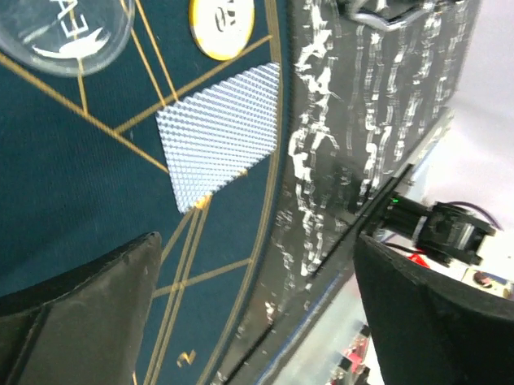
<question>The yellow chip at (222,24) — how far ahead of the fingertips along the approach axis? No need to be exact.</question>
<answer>Roughly 9 cm ahead of the tips.</answer>
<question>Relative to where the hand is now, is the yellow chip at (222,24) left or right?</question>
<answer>Should be left.</answer>
